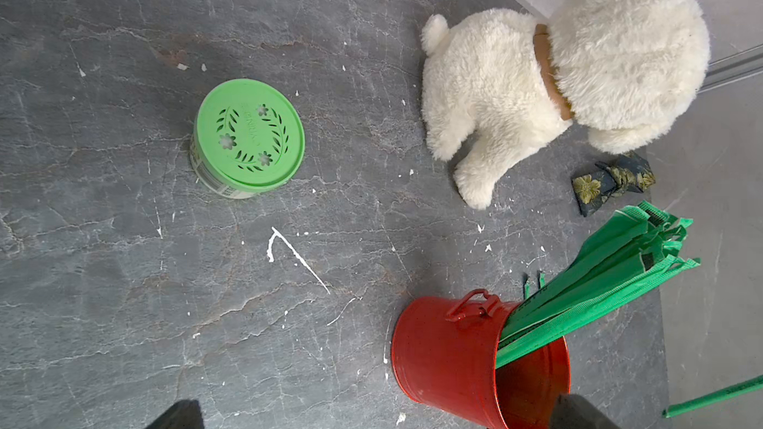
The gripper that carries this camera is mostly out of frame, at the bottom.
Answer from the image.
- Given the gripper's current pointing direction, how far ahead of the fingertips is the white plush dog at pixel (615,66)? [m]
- 0.236 m ahead.
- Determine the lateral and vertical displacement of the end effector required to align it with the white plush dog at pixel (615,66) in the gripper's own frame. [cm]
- Move 18.1 cm right and 5.6 cm up.
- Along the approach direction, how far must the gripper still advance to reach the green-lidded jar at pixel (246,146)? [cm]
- Close to 16.0 cm.
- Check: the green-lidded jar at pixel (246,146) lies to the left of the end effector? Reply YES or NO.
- YES
